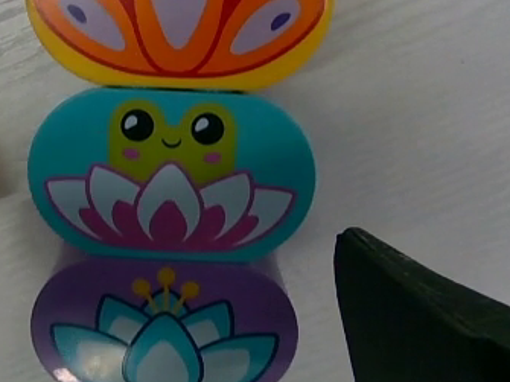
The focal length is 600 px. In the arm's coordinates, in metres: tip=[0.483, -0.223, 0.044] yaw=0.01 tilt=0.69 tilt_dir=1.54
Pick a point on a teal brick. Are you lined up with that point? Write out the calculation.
Teal brick: pixel (171, 177)
Where the gripper would land if it went straight down: (157, 238)
Gap right in the picture ≈ 0.003 m
Gap up in the picture ≈ 0.019 m
Picture right, in the arm's axes = (cos(yaw), sin(yaw)) = (cos(0.01), sin(0.01)) = (1.000, 0.010)
Picture up, in the arm's axes = (-sin(yaw), cos(yaw)) = (-0.010, 1.000)
Move = gap right × picture right + gap up × picture up = 0.003 × (1.000, 0.010) + 0.019 × (-0.010, 1.000) = (0.003, 0.019) m
Target = tip + move = (0.483, -0.223) + (0.003, 0.019) = (0.486, -0.204) m
Distance to move = √(0.003² + 0.019²) = 0.019 m
Lined up (within 0.02 m)? 0.019 < 0.02, so yes
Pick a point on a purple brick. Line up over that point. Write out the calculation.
Purple brick: pixel (163, 337)
Where the gripper would land if it went straight down: (157, 238)
Gap right in the picture ≈ 0.001 m
Gap up in the picture ≈ -0.020 m
Picture right, in the arm's axes = (cos(yaw), sin(yaw)) = (cos(0.01), sin(0.01)) = (1.000, 0.010)
Picture up, in the arm's axes = (-sin(yaw), cos(yaw)) = (-0.010, 1.000)
Move = gap right × picture right + gap up × picture up = 0.001 × (1.000, 0.010) + (-0.020) × (-0.010, 1.000) = (0.001, -0.020) m
Target = tip + move = (0.483, -0.223) + (0.001, -0.020) = (0.484, -0.243) m
Distance to move = √(0.001² + (-0.020)²) = 0.02002 m
Already lined up (within 0.02 m)? 0.02002 ≥ 0.02, so no
